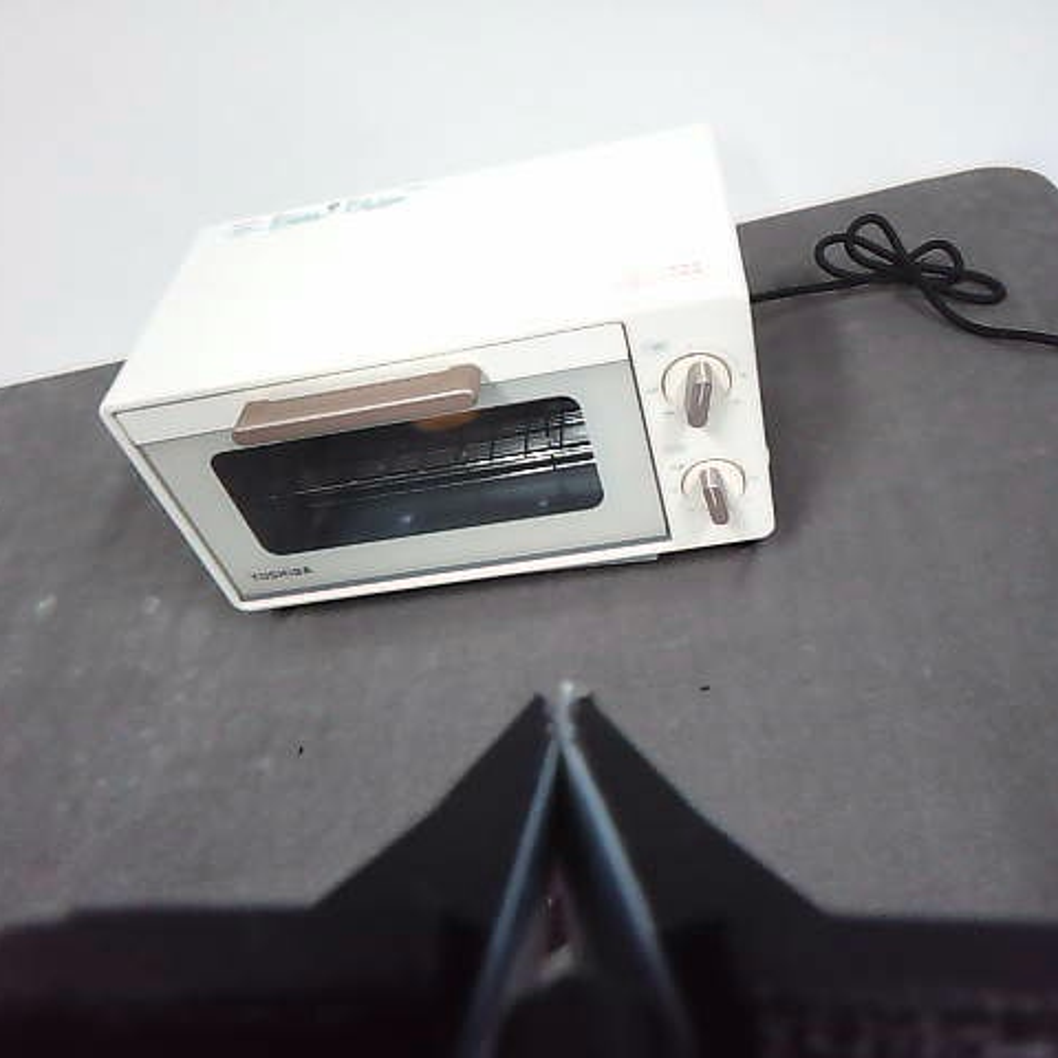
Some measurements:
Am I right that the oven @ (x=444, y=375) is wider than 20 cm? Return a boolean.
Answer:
True
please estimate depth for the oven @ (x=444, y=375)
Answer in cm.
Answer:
It's roughly 51.9 cm from the lens.
